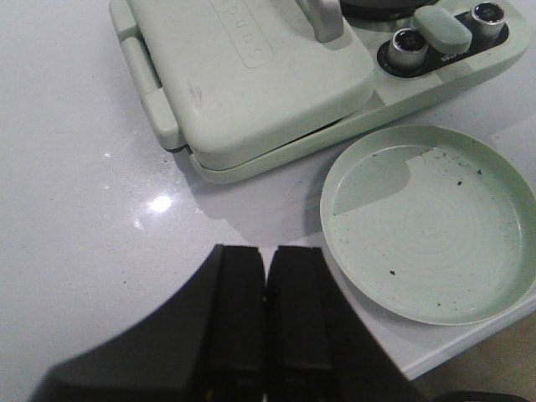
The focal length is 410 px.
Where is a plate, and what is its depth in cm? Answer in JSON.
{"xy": [429, 213], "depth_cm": 37.2}
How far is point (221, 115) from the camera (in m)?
0.323
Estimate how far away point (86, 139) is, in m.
0.438
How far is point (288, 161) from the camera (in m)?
0.374
